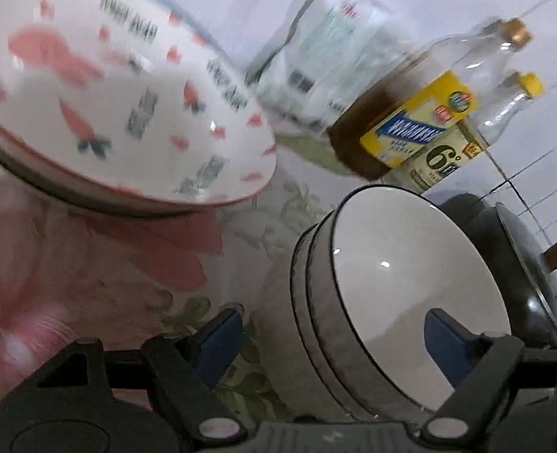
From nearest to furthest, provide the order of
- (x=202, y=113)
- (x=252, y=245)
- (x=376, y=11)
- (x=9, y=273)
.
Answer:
(x=9, y=273)
(x=202, y=113)
(x=252, y=245)
(x=376, y=11)

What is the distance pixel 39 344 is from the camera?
0.406 feet

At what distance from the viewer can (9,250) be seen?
5.18 inches

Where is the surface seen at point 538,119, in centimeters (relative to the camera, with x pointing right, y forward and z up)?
(39.8, 49.3, 16.9)

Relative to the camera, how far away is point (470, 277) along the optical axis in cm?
19.2

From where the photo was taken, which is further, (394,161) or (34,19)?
(394,161)

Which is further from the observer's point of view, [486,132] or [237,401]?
[486,132]

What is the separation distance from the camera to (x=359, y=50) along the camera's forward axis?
1.126ft

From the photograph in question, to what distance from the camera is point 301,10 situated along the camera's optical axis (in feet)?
1.091

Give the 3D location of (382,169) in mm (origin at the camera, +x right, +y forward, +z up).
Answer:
(123, 451, 69)

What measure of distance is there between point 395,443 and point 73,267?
14.5 centimetres

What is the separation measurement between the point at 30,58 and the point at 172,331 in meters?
0.142

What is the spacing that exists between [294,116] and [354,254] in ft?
0.719

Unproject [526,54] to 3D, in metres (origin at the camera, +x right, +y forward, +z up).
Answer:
(0.308, 0.389, 0.222)

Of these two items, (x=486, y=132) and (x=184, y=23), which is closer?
(x=184, y=23)

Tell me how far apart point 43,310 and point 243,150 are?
13.1 centimetres

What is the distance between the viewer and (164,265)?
190 millimetres

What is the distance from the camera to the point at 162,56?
22.7 cm

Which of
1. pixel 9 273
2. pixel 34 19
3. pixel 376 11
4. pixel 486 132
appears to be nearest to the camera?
pixel 9 273

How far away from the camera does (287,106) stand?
36.2 cm

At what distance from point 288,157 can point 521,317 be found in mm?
373

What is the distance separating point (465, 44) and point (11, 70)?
413 mm

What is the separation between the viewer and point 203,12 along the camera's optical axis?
0.321 meters
